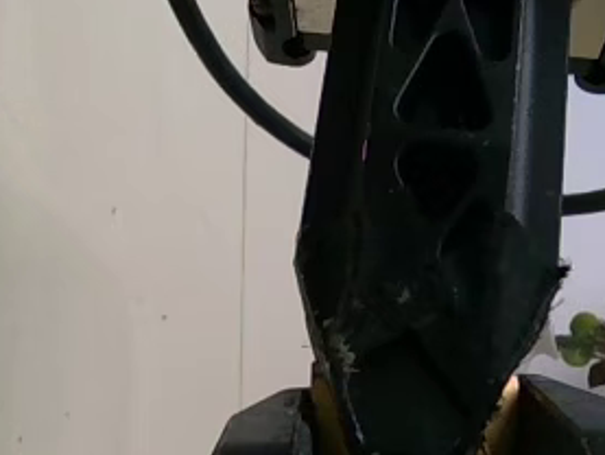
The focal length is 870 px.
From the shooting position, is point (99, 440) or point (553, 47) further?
point (99, 440)

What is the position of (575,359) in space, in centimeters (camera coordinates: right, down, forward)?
(22.5, 10.9, 69.6)

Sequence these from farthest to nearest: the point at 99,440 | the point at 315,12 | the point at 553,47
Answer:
the point at 99,440 → the point at 315,12 → the point at 553,47

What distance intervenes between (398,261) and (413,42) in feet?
0.08

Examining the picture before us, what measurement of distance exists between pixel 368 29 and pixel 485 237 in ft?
0.09

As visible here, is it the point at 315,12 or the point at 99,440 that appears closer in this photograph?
the point at 315,12

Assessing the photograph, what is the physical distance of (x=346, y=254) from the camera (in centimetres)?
8.5

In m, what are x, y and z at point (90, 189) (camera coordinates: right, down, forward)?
(-0.069, -0.012, 0.287)

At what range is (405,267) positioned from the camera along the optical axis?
8.4 centimetres

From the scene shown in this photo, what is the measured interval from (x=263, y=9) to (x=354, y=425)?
0.07 metres

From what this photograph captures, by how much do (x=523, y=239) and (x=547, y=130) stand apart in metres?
0.01

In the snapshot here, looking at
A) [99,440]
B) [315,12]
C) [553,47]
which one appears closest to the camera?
[553,47]

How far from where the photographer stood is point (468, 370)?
0.08 meters

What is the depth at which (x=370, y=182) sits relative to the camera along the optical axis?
0.283 feet

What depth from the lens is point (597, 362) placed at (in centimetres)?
69.4

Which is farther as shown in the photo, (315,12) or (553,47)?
(315,12)

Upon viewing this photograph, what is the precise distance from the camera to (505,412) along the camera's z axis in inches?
3.53

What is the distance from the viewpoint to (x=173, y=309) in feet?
1.07

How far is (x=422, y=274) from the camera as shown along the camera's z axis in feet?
0.28

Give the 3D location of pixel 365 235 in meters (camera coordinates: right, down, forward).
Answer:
(0.006, 0.001, 0.085)

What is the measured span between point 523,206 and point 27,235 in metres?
0.19

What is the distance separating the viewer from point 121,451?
268 mm
